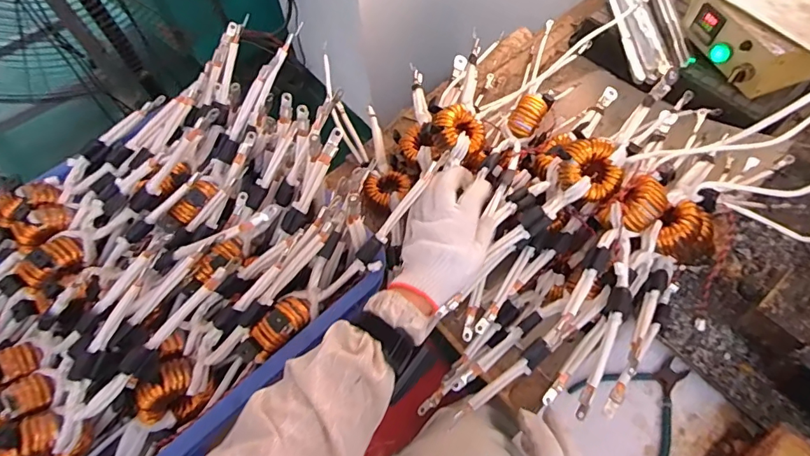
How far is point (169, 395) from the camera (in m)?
0.471
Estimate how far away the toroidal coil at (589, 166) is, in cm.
58.9
